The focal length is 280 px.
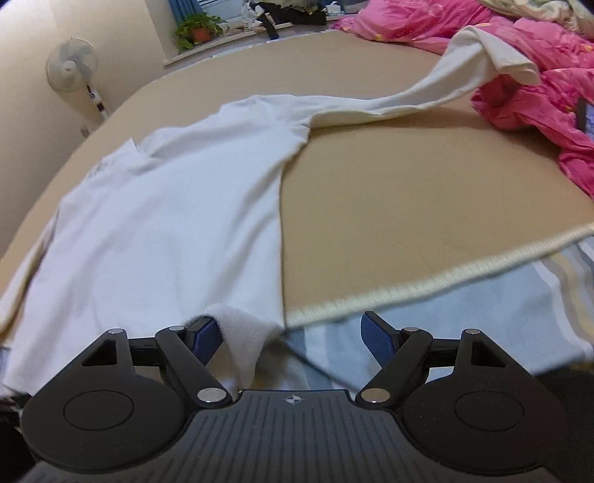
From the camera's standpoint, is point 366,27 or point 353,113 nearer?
point 353,113

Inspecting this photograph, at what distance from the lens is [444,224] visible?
22.5 centimetres

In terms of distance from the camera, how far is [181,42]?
5.557ft

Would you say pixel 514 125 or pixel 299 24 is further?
pixel 299 24

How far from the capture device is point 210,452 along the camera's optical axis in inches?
1.57

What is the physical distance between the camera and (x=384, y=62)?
59.8 cm

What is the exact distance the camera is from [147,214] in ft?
0.964

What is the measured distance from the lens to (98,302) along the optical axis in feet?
0.731

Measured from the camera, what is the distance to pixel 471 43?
0.257m

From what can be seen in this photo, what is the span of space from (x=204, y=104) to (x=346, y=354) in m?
0.635

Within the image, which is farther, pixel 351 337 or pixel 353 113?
pixel 353 113

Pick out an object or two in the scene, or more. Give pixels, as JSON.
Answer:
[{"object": "pink quilt", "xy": [538, 100]}]

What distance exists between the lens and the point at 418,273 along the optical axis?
199 mm

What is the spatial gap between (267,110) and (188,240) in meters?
0.277

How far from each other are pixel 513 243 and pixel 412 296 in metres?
0.121

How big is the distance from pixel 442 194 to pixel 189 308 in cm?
25.5

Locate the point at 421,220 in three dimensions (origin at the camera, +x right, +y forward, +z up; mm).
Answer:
(111, 232, 28)

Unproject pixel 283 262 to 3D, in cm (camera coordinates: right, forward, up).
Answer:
(-1.2, 22.9, -0.9)
